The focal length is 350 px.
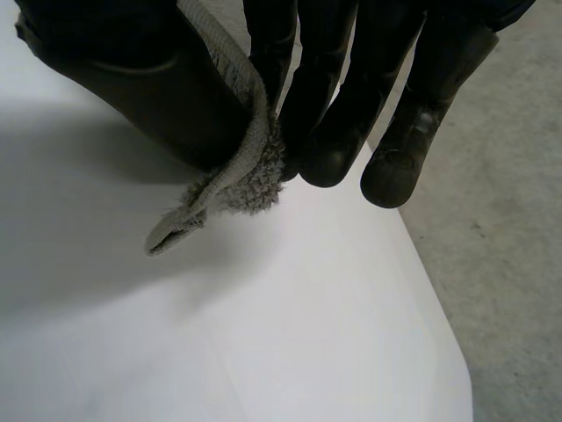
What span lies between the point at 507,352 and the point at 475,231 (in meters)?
0.214

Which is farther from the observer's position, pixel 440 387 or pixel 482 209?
pixel 482 209

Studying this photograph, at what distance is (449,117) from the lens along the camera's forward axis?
0.582m

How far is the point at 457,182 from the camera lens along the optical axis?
0.589 m

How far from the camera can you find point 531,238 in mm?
548

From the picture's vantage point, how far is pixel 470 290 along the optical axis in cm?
60.0

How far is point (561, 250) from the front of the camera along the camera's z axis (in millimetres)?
532

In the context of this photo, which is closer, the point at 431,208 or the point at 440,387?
the point at 440,387

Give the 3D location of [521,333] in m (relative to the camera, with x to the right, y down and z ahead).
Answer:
(0.406, 0.209, 0.571)

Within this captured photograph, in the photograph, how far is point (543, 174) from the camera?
1.740 feet

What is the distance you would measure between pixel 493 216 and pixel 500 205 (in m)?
0.021

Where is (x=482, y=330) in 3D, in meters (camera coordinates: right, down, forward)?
(0.357, 0.213, 0.598)

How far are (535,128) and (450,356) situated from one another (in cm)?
37.5

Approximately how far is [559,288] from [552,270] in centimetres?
3.0

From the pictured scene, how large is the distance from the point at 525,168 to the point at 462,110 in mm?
134

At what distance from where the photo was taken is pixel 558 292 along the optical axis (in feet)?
1.772

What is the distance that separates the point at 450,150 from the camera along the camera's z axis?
1.928 ft

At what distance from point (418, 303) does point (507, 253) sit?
0.208 metres

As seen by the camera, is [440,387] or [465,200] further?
[465,200]

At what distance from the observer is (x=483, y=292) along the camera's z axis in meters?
0.590

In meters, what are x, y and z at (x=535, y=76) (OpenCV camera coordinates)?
(0.392, -0.201, 0.521)
